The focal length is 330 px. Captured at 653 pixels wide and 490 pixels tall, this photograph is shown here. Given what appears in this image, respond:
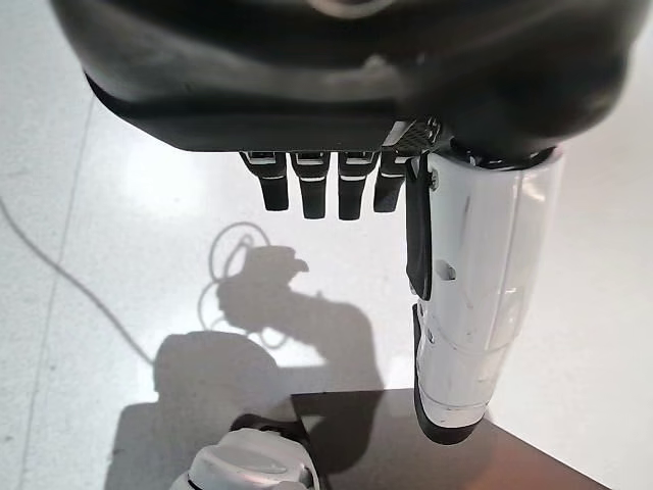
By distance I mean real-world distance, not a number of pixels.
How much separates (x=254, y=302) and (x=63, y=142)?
0.405 metres

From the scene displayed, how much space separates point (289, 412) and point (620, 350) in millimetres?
758

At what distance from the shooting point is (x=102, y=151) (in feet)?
1.805

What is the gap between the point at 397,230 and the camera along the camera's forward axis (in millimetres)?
668

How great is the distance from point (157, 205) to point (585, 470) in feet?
3.148

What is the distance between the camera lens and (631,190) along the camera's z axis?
874 mm

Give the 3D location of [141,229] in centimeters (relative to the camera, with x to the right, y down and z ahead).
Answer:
(-31.7, -1.9, 54.1)

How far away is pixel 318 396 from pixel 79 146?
57.1 cm

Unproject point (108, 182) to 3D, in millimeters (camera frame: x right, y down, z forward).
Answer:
(-372, -96, 543)

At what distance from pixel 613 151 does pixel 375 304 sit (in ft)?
2.646

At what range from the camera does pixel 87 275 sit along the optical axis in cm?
50.6

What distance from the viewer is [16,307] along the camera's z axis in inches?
18.66

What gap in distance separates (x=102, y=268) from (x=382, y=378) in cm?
49.5

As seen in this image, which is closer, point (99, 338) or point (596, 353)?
point (99, 338)

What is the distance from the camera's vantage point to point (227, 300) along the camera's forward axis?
1.815 ft

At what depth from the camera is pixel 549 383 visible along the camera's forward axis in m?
0.686

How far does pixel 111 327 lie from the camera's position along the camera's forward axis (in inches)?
19.66

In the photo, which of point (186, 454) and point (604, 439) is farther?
point (604, 439)

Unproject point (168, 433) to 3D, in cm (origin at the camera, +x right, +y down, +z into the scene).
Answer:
(-24.5, 28.2, 48.7)

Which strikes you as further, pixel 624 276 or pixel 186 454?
pixel 624 276

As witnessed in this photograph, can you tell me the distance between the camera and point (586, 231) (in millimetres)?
800
